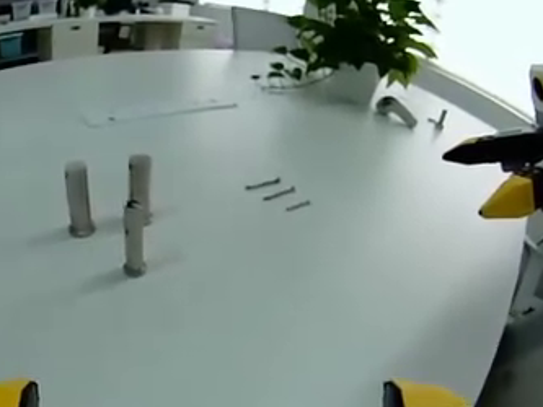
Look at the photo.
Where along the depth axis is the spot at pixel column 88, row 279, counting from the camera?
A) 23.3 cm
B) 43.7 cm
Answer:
A
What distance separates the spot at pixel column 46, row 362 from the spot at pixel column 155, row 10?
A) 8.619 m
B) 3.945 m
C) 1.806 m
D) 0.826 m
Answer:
B
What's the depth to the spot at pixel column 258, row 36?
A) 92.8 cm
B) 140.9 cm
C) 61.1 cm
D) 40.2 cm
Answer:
B
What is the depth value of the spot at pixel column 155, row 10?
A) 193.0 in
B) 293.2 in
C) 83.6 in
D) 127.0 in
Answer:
D
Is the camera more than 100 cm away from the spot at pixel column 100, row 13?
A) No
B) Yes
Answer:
B
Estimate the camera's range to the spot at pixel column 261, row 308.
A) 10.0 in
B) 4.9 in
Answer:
A
